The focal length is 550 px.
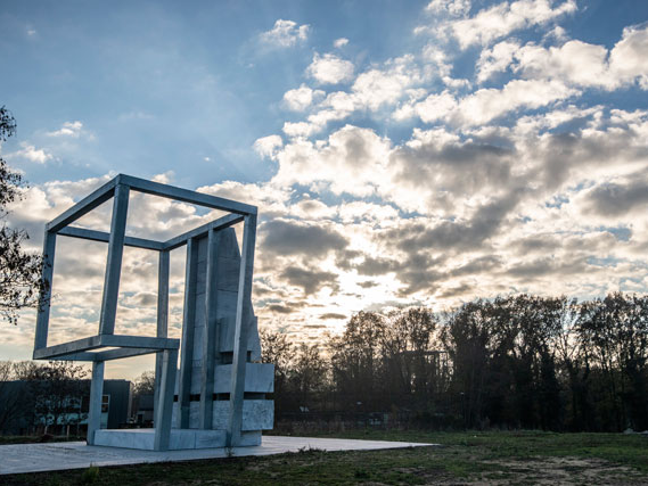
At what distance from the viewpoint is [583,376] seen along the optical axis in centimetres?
3786

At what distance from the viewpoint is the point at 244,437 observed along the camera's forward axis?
17.1 metres

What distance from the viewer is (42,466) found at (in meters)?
11.2

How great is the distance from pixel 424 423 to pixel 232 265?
1808cm

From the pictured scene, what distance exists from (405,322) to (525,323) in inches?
355

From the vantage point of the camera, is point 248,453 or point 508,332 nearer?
point 248,453

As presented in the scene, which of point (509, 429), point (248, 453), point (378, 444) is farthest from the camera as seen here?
point (509, 429)

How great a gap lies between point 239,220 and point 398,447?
28.7ft

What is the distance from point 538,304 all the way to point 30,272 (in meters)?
36.6

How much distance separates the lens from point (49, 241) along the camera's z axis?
19.6m

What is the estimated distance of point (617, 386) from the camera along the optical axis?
3712cm

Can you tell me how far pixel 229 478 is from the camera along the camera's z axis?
384 inches

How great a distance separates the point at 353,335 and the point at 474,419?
1192cm

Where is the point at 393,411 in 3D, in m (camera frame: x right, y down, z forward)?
(5.00, 12.13, 39.15)

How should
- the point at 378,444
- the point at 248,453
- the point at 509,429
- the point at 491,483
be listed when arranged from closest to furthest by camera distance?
the point at 491,483
the point at 248,453
the point at 378,444
the point at 509,429

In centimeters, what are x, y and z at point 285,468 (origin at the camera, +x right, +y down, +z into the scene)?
(-79, 462, 1119)

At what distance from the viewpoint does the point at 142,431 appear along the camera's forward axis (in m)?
16.7

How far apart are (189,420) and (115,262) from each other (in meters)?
7.23

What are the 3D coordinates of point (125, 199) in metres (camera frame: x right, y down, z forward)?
(-5.49, -1.20, 15.24)

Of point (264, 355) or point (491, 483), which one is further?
point (264, 355)

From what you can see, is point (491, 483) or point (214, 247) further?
point (214, 247)

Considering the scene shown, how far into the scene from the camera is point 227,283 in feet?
64.8

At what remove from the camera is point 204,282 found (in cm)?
2013
